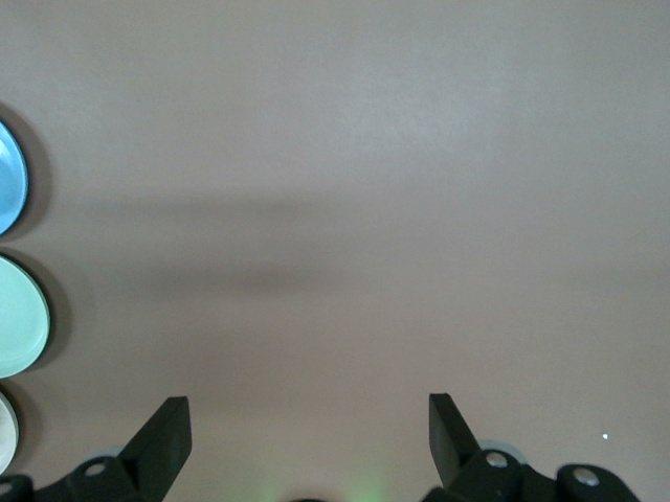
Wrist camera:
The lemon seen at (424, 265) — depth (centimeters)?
This photo doesn't show any lemon.
